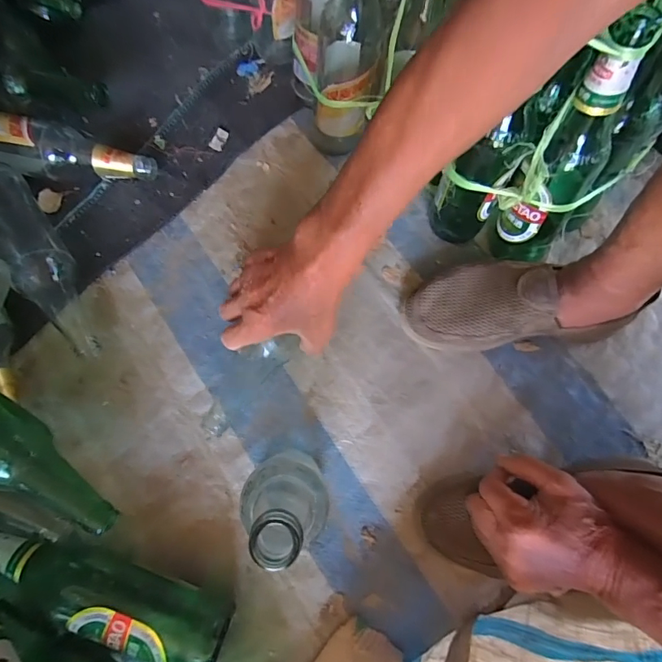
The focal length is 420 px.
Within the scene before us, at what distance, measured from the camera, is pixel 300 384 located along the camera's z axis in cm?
49.3

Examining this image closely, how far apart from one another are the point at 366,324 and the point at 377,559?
0.26 metres

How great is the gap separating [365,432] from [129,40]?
0.67 metres

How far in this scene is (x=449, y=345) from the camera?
499 millimetres

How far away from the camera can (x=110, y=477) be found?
1.510 feet

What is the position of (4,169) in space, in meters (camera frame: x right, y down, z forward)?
(-0.403, -0.199, 0.513)

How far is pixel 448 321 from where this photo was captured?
1.586 feet

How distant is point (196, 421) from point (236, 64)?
1.703 ft

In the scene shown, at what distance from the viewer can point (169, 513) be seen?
0.45m

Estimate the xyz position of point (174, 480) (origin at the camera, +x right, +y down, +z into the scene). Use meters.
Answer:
(-0.174, 0.166, 0.462)

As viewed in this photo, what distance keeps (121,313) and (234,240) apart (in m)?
0.17

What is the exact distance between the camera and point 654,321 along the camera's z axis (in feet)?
1.79

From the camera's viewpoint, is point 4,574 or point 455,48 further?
point 4,574

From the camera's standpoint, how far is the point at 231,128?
1.935 ft

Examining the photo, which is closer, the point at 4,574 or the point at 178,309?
the point at 4,574

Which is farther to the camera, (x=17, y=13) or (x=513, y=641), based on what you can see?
(x=17, y=13)

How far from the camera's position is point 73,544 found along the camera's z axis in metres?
0.42

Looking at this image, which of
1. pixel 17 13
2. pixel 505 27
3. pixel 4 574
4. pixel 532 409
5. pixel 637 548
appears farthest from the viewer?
pixel 17 13

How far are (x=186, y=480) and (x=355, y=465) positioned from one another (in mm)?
188

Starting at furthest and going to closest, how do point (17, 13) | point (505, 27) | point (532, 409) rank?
1. point (17, 13)
2. point (532, 409)
3. point (505, 27)

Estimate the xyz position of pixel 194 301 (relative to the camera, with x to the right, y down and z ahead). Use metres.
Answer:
(-0.170, -0.037, 0.521)

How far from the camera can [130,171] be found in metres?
0.54

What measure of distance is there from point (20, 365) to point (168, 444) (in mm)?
208
